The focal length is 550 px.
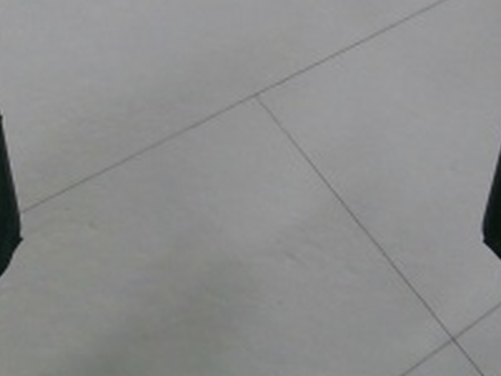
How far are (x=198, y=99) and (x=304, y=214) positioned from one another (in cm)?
5.2

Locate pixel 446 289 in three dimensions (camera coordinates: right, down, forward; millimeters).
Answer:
(53, 27, 149)

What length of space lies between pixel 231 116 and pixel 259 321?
66 millimetres

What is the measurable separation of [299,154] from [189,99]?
0.04 m

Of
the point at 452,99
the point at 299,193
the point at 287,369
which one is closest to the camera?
the point at 287,369

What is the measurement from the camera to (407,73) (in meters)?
0.18

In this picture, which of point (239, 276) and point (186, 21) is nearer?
point (239, 276)

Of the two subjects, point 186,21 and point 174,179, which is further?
point 186,21

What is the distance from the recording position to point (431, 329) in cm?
14.4

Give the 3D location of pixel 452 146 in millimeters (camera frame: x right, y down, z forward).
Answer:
(62, -13, 171)

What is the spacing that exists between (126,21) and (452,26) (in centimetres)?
11.5

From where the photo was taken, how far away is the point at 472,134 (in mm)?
174

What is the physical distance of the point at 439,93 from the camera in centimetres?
18.1

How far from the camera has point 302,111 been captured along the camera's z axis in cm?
17.4

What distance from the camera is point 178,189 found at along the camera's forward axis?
0.16m

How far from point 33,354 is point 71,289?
0.061 feet

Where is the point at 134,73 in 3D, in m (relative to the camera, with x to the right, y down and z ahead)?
(-0.039, -0.038, 0.180)

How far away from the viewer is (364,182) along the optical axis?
0.536 ft

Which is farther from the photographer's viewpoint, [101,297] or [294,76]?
[294,76]

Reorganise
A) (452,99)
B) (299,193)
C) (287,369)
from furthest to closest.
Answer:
1. (452,99)
2. (299,193)
3. (287,369)

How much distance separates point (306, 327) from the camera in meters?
0.14

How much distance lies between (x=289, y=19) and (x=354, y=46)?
0.083 feet

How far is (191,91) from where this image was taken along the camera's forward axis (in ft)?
0.58
